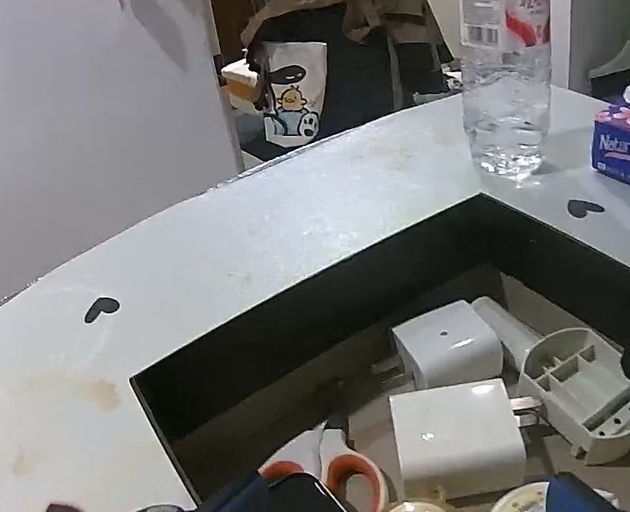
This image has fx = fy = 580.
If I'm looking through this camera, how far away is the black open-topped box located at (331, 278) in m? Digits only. 0.257
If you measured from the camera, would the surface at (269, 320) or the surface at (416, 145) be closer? surface at (269, 320)
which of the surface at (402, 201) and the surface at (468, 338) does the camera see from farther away surface at (402, 201)
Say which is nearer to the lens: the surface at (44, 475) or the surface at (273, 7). surface at (44, 475)
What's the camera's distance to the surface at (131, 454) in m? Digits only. 0.273
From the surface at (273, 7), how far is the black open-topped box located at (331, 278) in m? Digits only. 0.961
